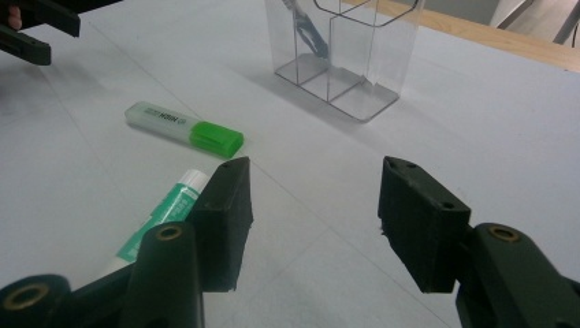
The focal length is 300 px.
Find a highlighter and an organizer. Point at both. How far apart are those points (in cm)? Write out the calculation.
Highlighter: pixel (209, 137), depth ≈ 24.2 cm
Organizer: pixel (341, 41), depth ≈ 22.6 cm
Gap in the image plane ≈ 12.6 cm
Depth gap = 24.2 - 22.6 = 1.6 cm
Total distance = √(gap in the image plane² + depth gap²) = √(12.6² + 1.6²) = 12.7 cm
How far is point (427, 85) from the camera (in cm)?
29.4
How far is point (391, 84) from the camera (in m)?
0.256
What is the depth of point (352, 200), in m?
0.210
